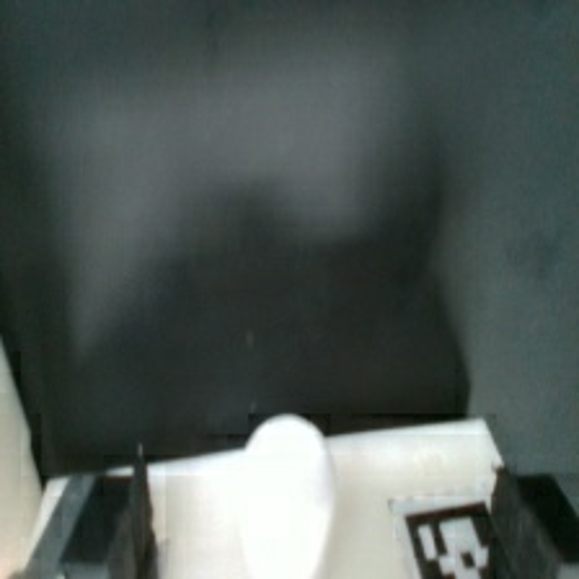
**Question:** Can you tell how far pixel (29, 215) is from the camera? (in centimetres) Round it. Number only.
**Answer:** 8

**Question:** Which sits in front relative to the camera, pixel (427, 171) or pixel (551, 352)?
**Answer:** pixel (427, 171)

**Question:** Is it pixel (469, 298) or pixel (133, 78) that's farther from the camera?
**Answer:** pixel (469, 298)

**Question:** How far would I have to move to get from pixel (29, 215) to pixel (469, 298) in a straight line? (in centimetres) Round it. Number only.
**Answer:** 10

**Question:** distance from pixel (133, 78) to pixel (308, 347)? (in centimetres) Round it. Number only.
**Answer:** 5

